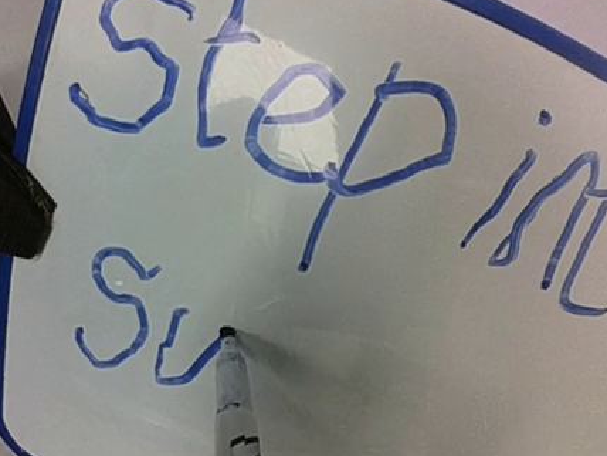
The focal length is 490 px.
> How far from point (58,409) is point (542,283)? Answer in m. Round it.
0.16 meters
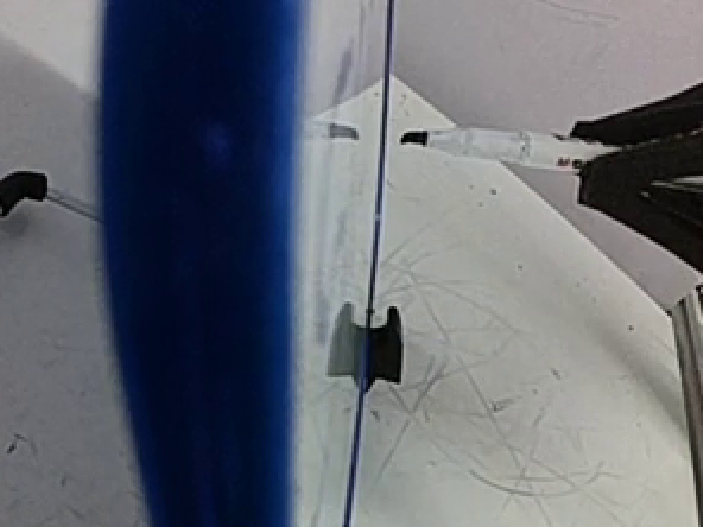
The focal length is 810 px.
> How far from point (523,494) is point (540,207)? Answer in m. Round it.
0.31 meters
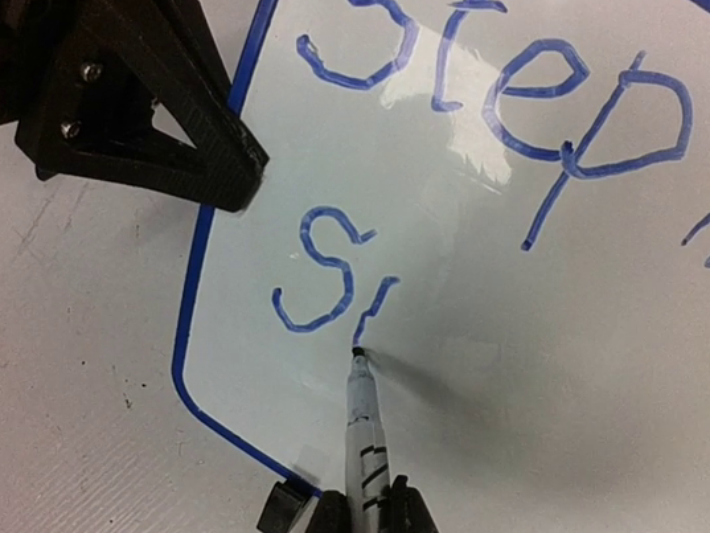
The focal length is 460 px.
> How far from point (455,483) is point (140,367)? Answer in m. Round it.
0.16 meters
